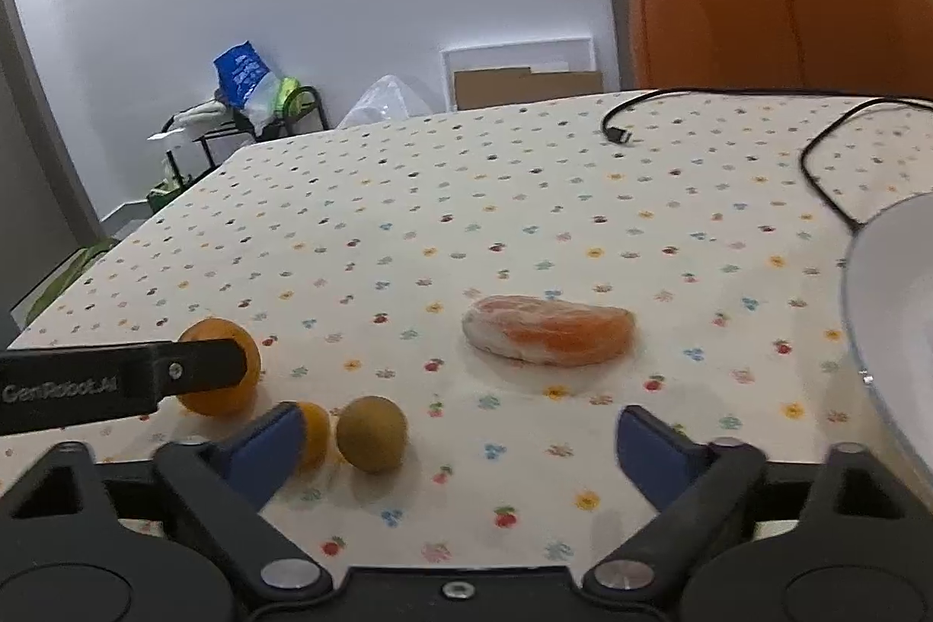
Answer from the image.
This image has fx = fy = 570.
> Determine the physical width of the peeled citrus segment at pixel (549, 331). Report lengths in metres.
0.026 m
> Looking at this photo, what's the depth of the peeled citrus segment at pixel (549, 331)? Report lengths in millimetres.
210 mm
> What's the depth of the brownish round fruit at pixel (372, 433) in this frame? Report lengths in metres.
0.183 m
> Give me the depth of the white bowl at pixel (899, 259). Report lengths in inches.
7.1 in
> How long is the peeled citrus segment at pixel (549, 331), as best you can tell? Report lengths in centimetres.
6.9 cm
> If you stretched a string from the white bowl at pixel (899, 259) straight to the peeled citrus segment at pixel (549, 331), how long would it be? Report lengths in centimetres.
15.0 cm
